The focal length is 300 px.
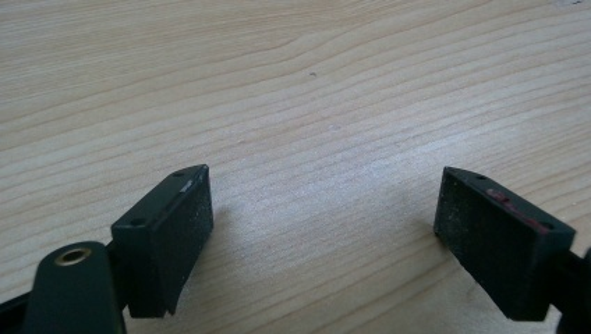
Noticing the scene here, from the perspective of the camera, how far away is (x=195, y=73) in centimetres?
16.9

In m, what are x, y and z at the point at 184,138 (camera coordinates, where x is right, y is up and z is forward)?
(-0.055, 0.014, 0.150)

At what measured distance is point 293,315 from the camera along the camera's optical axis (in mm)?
117

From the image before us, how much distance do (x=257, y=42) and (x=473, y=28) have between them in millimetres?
137

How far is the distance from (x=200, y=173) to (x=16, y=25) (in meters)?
0.188

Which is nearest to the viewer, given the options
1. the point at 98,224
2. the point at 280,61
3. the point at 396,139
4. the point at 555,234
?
the point at 555,234

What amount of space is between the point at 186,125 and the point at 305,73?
0.072m

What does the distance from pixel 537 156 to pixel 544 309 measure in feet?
0.362

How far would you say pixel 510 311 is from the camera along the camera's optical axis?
72 mm

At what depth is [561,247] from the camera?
0.209 feet

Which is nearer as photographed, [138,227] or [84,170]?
[138,227]

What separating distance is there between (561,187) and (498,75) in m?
0.070

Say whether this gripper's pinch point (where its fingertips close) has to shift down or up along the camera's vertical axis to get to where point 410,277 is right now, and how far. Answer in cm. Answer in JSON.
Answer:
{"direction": "down", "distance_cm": 3.8}

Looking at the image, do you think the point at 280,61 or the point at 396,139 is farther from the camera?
the point at 280,61

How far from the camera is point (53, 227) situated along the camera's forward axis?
0.129m

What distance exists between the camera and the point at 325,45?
0.593 ft

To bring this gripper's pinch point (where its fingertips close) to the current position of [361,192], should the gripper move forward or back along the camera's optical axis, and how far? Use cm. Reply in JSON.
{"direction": "forward", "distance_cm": 2.6}

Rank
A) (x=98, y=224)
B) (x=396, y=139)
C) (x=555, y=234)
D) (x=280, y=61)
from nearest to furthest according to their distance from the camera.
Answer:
(x=555, y=234)
(x=98, y=224)
(x=396, y=139)
(x=280, y=61)

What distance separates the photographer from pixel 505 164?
0.486 ft

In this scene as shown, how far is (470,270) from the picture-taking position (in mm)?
87

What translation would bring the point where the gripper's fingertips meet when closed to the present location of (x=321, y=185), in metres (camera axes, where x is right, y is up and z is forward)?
(0.002, -0.001, 0.027)

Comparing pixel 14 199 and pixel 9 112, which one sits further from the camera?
pixel 9 112

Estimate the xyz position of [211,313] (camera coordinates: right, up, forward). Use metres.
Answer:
(-0.033, -0.057, 0.116)

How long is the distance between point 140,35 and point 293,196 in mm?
138

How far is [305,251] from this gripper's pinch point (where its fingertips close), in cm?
3.2

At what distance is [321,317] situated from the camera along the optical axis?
0.117 metres

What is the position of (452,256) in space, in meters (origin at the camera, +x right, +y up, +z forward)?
(0.066, -0.038, 0.128)
